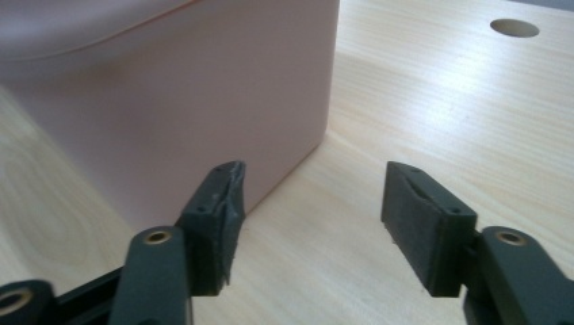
lens-to-spot at column 381, row 249 distance	169 mm
the spot at column 316, row 174-the spot at column 248, row 249 closer to camera	the spot at column 248, row 249
the spot at column 301, row 48 distance from lens	158 mm
nearer item, the spot at column 215, row 174 vs the spot at column 448, row 160	the spot at column 215, row 174
depth at the spot at column 444, row 159	213 mm
